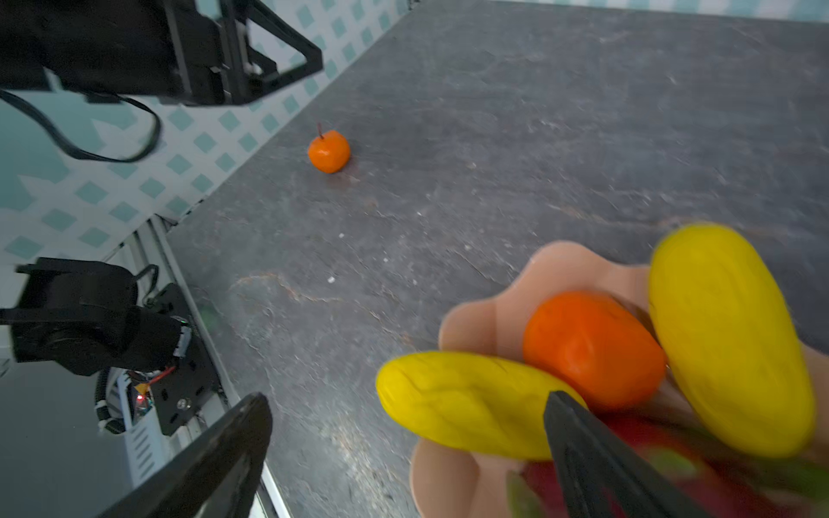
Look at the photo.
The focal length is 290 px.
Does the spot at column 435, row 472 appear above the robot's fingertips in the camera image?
No.

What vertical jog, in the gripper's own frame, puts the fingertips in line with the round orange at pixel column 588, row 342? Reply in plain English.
For the arm to point straight at the round orange at pixel column 588, row 342, its up/down shift in the gripper's frame is 3.7 cm down.

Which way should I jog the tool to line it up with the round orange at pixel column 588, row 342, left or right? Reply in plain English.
Right, I think.

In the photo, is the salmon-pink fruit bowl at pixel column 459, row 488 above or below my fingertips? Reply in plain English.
The salmon-pink fruit bowl at pixel column 459, row 488 appears below the fingertips in the photo.

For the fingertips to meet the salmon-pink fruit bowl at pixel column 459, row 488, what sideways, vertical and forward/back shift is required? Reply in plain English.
Looks like 3.5 cm right, 12.9 cm down and 4.1 cm forward.

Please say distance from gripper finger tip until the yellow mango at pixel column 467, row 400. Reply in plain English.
The yellow mango at pixel column 467, row 400 is 7.9 cm away.

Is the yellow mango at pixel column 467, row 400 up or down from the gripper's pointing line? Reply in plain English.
For pointing at the yellow mango at pixel column 467, row 400, the required vertical shift in the tool frame is down.

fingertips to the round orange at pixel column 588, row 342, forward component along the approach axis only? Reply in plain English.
Close to 6.6 cm.

